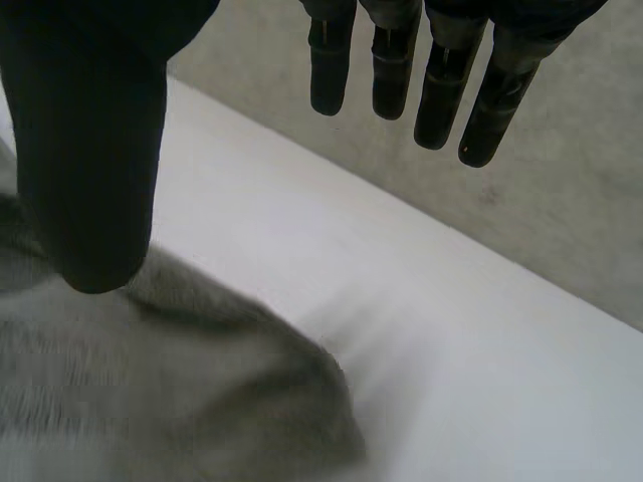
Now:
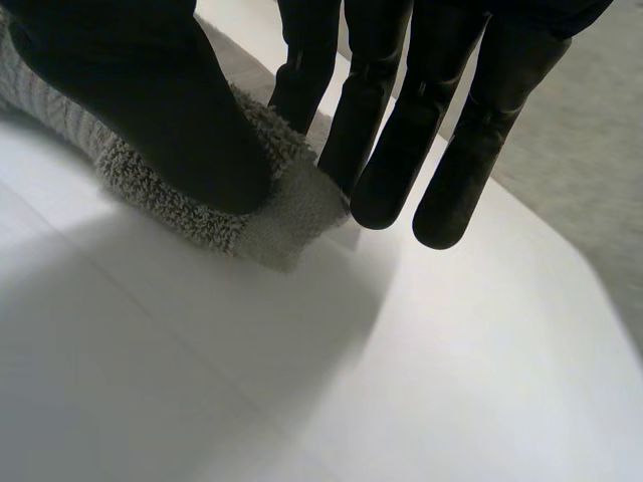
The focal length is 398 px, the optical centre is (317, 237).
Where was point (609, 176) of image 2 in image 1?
out of view
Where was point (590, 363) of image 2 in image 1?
out of view
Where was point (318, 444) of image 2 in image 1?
out of view
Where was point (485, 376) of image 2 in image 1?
out of view
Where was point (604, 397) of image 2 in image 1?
out of view
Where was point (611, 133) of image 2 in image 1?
out of view
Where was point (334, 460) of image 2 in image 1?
out of view
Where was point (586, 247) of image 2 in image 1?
out of view
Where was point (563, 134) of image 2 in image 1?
out of view
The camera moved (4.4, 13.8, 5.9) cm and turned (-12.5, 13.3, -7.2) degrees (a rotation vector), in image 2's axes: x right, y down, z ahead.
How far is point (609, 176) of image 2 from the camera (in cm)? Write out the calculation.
Same point in image 1: out of view, so can't triangulate
Depth by eye ≈ 52.3 cm
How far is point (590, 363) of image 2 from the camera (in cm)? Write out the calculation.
Same point in image 1: out of view, so can't triangulate
Depth by eye ≈ 37.1 cm
